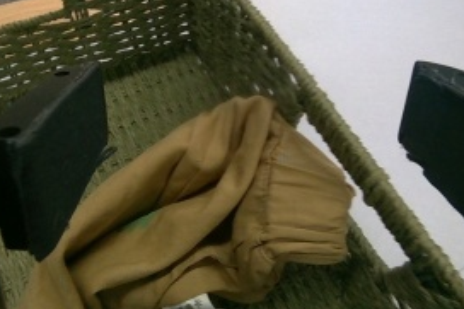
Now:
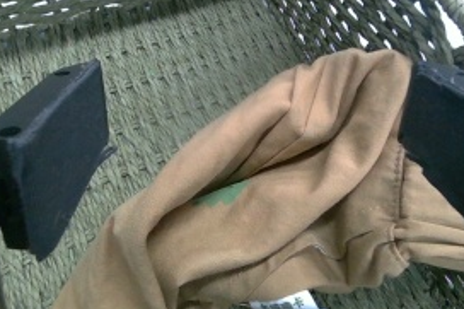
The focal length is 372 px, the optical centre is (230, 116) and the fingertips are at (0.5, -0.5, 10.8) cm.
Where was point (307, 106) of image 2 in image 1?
[205, 145]
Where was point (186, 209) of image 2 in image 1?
[113, 235]
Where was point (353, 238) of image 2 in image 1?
[237, 246]
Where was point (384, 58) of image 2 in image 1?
[255, 103]
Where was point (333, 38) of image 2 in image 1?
[242, 88]
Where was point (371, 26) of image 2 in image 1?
[258, 77]
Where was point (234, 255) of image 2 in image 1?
[141, 266]
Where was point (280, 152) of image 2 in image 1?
[188, 184]
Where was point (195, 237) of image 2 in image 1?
[114, 255]
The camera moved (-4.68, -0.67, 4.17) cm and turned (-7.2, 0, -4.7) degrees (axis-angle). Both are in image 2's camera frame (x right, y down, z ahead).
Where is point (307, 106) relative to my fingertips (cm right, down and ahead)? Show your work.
Match in image 1: (205, 145)
Lens distortion: small
With the camera's turn undone = (205, 145) rotated by (7.2, 0, 4.7) degrees = (205, 96)
Shift in x = 205 − 307 = -102 px
Pixels from centre = 205 − 230 = -25 px
Depth = (focal length × move right − pixels from centre × move ahead) / shift = (372 × (-4.68) − (-25) × 4.17) / (-102) = (-1740.96 − (-104.25)) / (-102) = -1636.71 / (-102) = 16.0 cm
Right of the camera = (x − centre x) × depth / focal length = (307 − 230) × 16.0 / 372 = 3.3 cm
Down from the camera = (y − centre y) × depth / focal length = (106 − 116) × 16.0 / 372 = -0.4 cm
From the fingertips = (right, down, depth) − fingertips = (3.3, -0.4, 16.0) − (0.5, -0.5, 10.8) = (2.8, 0.1, 5.2) cm
If I closed now, would that point be between the fingertips? no
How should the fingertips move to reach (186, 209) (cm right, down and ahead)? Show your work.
Match in image 1: (113, 235)
Lens distortion: small
With the camera's turn undone = (113, 235) rotated by (7.2, 0, 4.7) degrees = (109, 176)
Shift in x = 109 − 186 = -77 px
Pixels from centre = 109 − 230 = -121 px
Depth = (focal length × move right − pixels from centre × move ahead) / shift = (372 × (-4.68) − (-121) × 4.17) / (-77) = (-1740.96 − (-504.57)) / (-77) = -1236.39 / (-77) = 16.1 cm
Right of the camera = (x − centre x) × depth / focal length = (186 − 230) × 16.1 / 372 = -1.9 cm
Down from the camera = (y − centre y) × depth / focal length = (209 − 116) × 16.1 / 372 = 4.0 cm
From the fingertips = (right, down, depth) − fingertips = (-1.9, 4.0, 16.1) − (0.5, -0.5, 10.8) = (-2.4, 4.5, 5.3) cm
If I closed now, would that point be between the fingertips? no
